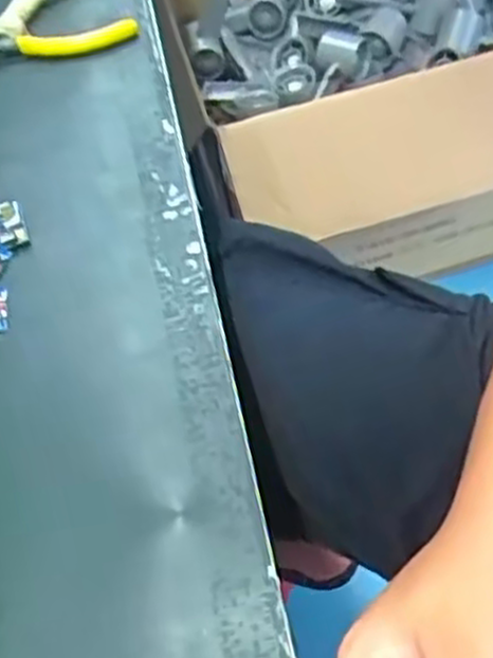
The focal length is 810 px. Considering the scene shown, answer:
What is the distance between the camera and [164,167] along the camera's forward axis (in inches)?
19.63

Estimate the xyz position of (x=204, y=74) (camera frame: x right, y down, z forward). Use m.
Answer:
(-0.059, -0.369, 1.214)

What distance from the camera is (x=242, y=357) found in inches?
19.19

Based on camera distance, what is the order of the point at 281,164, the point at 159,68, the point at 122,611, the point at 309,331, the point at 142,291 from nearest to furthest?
the point at 122,611
the point at 142,291
the point at 309,331
the point at 159,68
the point at 281,164

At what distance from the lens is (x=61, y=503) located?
1.216 feet

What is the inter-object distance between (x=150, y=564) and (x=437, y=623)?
0.127 m

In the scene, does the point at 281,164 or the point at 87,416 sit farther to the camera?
the point at 281,164

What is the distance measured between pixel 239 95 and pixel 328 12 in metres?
0.222

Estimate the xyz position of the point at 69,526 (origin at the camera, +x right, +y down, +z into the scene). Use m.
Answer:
(-0.080, 0.089, 0.365)

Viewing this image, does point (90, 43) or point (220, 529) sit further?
point (90, 43)

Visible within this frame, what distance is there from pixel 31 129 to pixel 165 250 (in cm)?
14.1

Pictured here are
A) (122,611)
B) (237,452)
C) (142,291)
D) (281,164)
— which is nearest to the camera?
(122,611)

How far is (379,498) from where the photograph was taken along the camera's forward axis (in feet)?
1.553

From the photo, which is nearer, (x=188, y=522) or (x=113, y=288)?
(x=188, y=522)

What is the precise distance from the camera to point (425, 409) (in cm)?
47.9

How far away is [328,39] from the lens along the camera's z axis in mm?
1102

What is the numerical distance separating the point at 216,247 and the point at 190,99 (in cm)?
67.5

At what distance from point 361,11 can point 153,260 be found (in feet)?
2.866

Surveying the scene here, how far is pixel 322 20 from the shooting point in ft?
4.051

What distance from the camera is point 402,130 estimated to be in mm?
1062

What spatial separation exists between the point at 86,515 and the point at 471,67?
876mm

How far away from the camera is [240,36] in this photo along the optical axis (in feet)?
4.065

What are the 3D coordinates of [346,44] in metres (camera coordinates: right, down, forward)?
(0.136, -0.381, 1.115)
